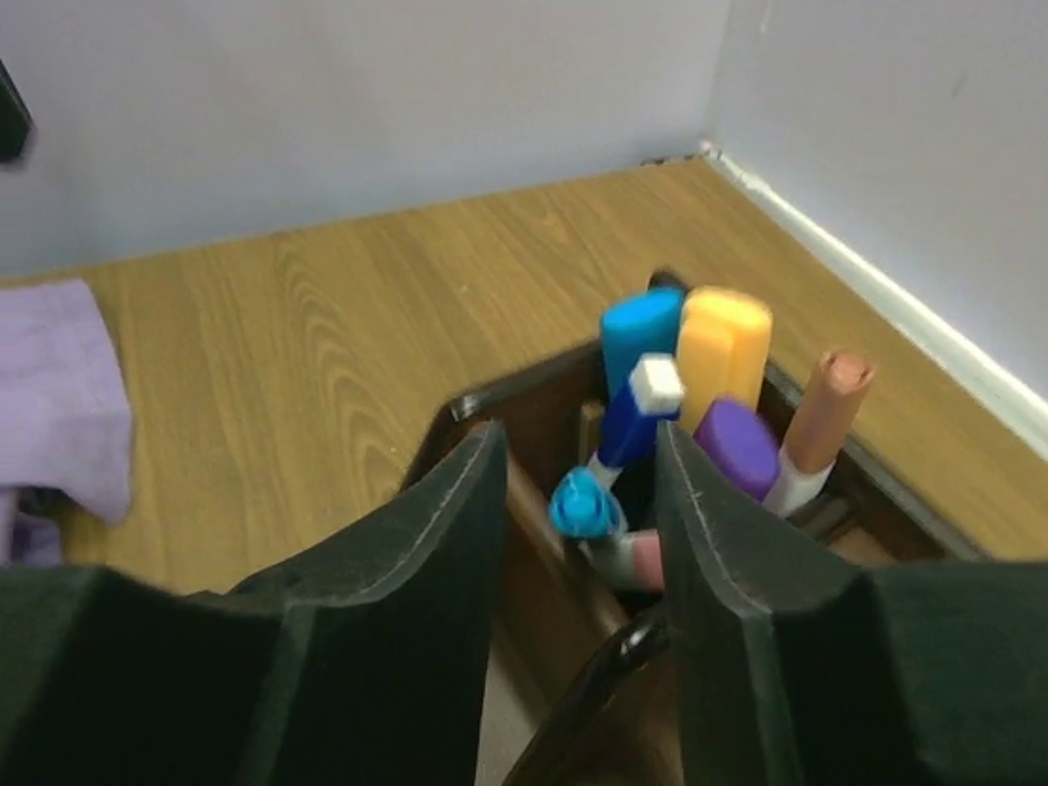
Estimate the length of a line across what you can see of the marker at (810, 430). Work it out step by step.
Physical size ≈ 1.2 cm
Opposite edges: (792, 422), (842, 445)
Apparent size = sqrt((842 - 792)^2 + (445 - 422)^2) = 55 px
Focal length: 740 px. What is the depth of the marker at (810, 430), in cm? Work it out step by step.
Distance from the camera = focal length * physical size / apparent size = 740 * 1.2 / 55 = 16.1 cm
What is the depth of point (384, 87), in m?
0.492
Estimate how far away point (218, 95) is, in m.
0.443
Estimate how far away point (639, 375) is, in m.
0.178
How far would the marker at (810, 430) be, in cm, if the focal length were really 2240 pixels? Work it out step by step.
Distance from the camera = focal length * physical size / apparent size = 2240 * 1.2 / 55 = 48.9 cm
